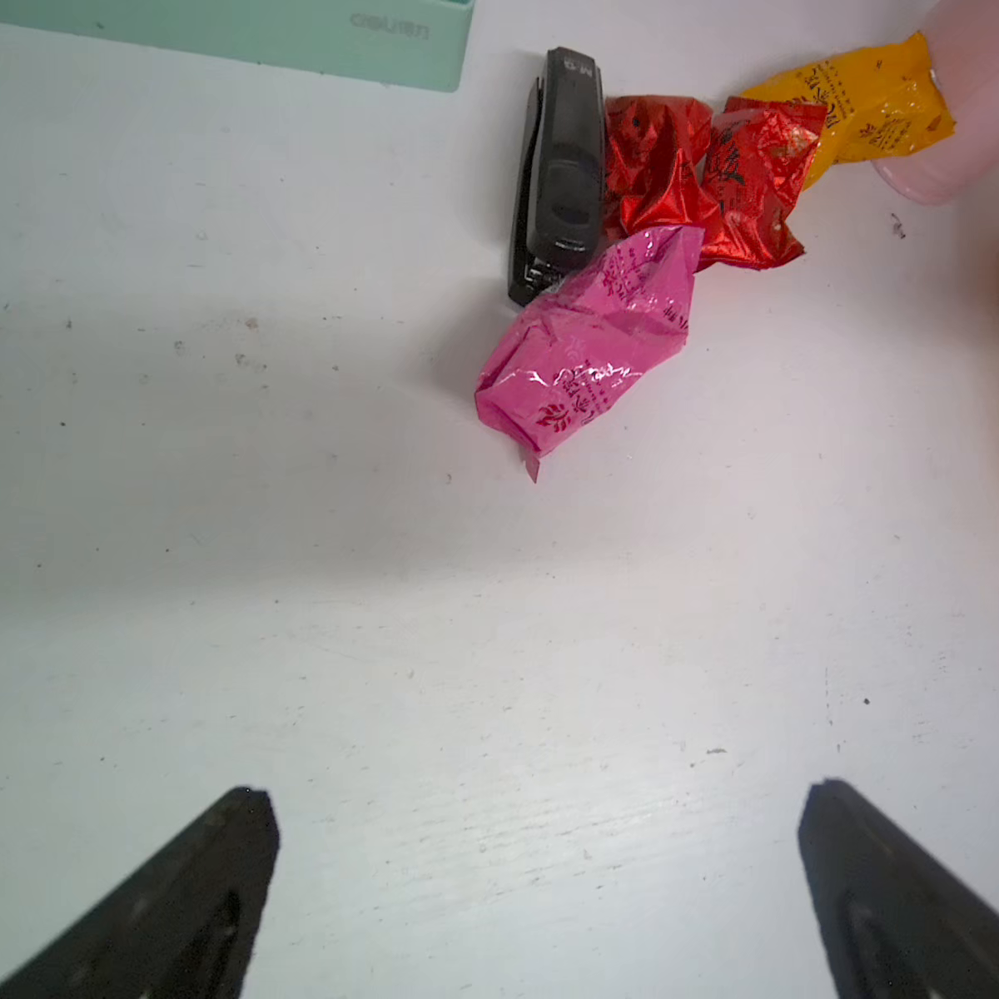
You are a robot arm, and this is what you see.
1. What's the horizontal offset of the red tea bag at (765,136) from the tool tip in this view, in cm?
right: 10.5 cm
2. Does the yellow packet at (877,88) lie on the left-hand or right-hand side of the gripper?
right
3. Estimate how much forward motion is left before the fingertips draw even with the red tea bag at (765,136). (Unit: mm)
approx. 246 mm
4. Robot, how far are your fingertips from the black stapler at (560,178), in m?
approx. 0.218 m
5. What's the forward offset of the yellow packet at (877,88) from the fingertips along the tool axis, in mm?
approx. 276 mm
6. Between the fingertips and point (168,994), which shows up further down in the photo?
point (168,994)
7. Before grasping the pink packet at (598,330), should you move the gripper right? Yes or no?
yes
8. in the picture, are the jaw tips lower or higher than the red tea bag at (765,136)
lower
